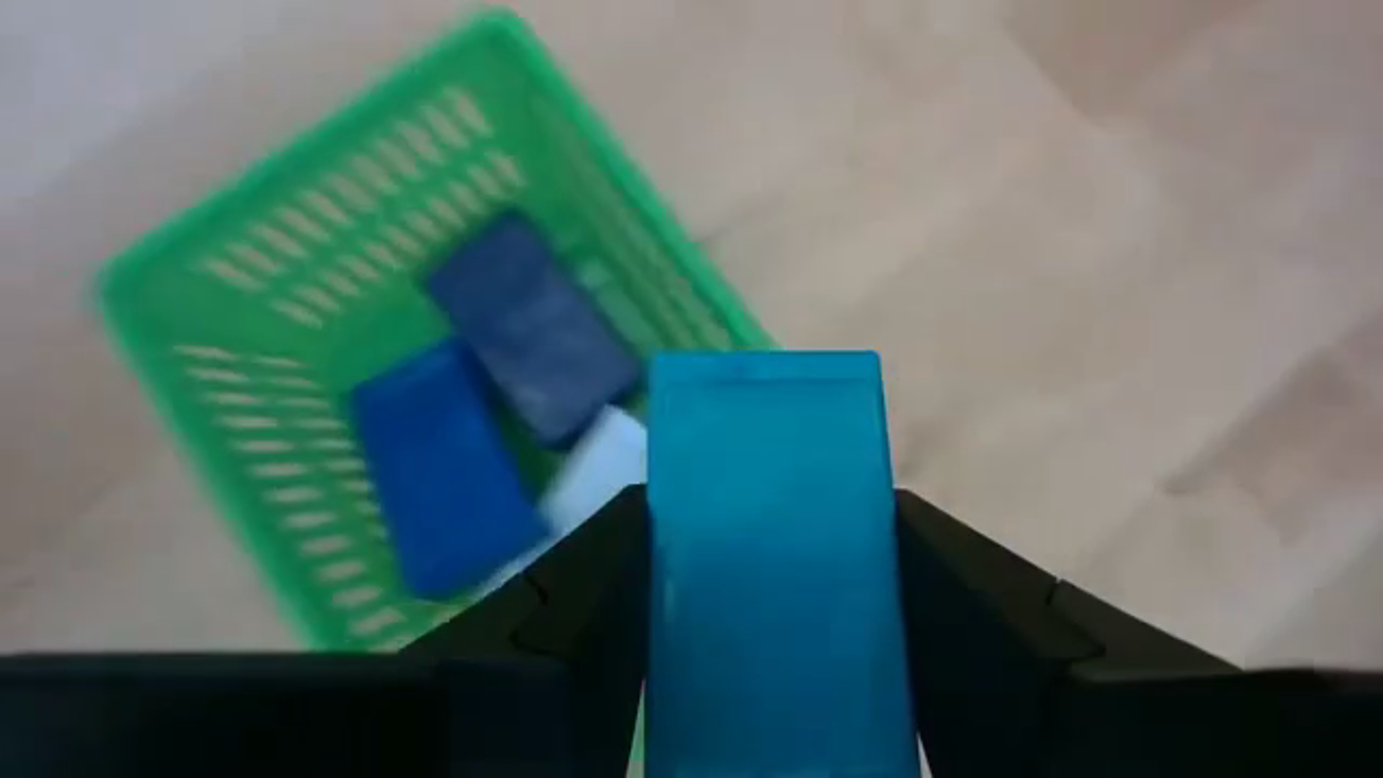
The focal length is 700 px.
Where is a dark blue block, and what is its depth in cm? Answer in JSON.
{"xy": [558, 364], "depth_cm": 18.8}
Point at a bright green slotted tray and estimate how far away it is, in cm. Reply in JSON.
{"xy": [266, 303], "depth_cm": 17.9}
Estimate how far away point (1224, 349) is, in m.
0.209
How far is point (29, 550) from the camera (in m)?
0.202
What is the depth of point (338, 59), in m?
0.223
